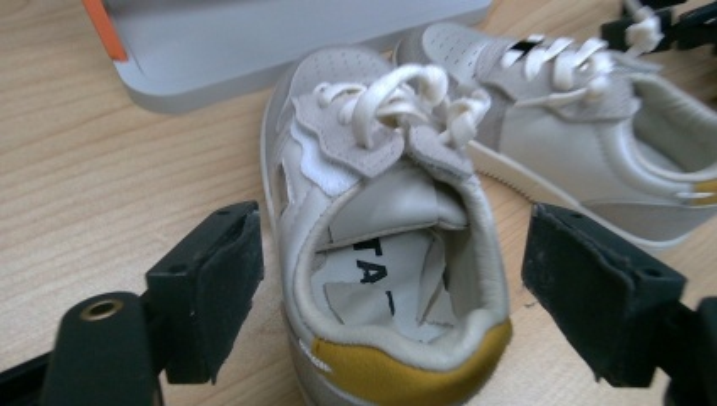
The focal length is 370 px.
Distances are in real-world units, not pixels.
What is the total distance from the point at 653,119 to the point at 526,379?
0.393ft

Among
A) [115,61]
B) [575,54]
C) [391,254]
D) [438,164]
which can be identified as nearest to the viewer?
[438,164]

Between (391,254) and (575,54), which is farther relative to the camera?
(575,54)

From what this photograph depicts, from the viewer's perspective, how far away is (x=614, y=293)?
65mm

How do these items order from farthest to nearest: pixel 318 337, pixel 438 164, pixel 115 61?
pixel 115 61
pixel 438 164
pixel 318 337

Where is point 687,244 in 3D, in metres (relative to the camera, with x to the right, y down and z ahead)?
(0.169, 0.022, 0.186)

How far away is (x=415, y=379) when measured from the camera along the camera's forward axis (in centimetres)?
8.4

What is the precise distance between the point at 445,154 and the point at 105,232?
134mm

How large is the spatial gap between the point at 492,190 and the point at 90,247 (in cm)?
17.8

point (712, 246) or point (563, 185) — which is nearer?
point (563, 185)

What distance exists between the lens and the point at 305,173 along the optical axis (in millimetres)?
105

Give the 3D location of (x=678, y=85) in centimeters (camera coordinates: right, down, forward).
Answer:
(22.5, -8.2, 25.3)

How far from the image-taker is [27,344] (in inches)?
4.80

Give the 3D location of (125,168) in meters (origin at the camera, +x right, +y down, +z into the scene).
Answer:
(-0.101, -0.015, 0.159)

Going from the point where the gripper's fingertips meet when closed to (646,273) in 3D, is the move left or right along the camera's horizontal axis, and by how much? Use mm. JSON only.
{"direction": "right", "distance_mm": 40}

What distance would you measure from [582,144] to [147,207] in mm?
181

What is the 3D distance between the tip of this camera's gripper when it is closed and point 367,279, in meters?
0.024

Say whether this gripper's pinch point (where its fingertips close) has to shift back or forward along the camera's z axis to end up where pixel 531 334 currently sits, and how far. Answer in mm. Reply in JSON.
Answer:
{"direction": "forward", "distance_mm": 37}

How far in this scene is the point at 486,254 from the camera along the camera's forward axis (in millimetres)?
99

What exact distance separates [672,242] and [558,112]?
81 mm

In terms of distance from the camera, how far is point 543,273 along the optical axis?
0.086 m

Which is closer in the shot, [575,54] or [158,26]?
[575,54]

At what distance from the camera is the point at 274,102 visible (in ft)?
0.504

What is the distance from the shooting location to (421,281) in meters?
0.126

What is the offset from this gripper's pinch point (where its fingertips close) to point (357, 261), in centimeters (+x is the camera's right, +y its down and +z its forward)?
(-1.0, 1.3, 1.2)

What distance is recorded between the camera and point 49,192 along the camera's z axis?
149mm

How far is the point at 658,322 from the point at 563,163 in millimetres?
106
